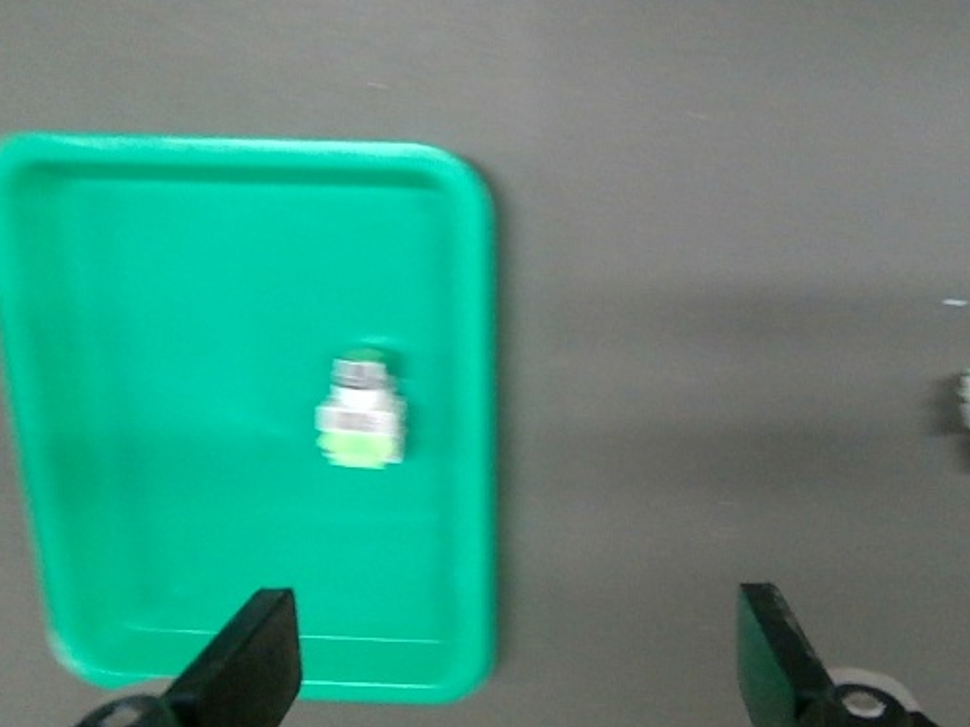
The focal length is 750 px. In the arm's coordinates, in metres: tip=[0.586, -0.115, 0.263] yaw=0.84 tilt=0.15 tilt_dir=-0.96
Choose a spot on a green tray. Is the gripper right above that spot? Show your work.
Green tray: pixel (185, 280)
Spot straight below the gripper: (565, 353)
Error right in the image ≈ -0.211 m
Error up in the image ≈ 0.046 m
Image right, in the arm's axes = (cos(yaw), sin(yaw)) = (cos(0.84), sin(0.84)) = (0.667, 0.745)
Image up, in the arm's axes = (-sin(yaw), cos(yaw)) = (-0.745, 0.667)
Move = error right × image right + error up × image up = -0.211 × (0.667, 0.745) + 0.046 × (-0.745, 0.667) = (-0.175, -0.127) m
New position = tip + move = (0.586, -0.115) + (-0.175, -0.127) = (0.411, -0.242) m
Length of the move = √((-0.175)² + (-0.127)²) = 0.216 m
Lined up (within 0.02 m)? 0.216 ≥ 0.02, so no
